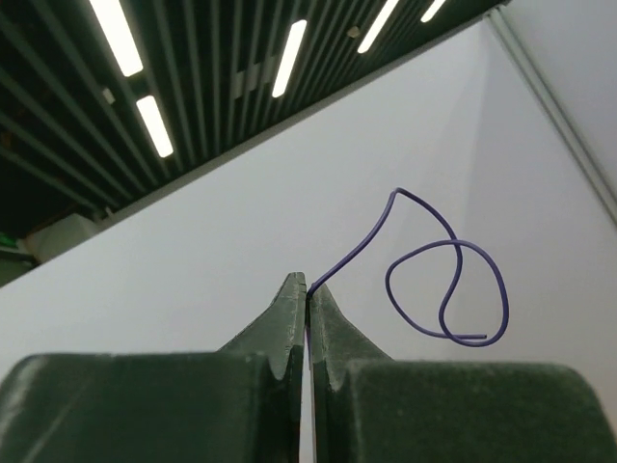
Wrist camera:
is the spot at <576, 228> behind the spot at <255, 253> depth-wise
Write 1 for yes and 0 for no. 1
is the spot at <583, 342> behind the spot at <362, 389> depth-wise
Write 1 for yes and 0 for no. 1
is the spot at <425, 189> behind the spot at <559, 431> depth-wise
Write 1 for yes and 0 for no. 1
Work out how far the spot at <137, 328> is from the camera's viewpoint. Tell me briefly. In this image, the depth of the spot at <137, 328> is roughly 0.658 m.
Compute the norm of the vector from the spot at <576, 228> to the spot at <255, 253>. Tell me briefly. From the spot at <576, 228> to the spot at <255, 253> it is 0.665 m.
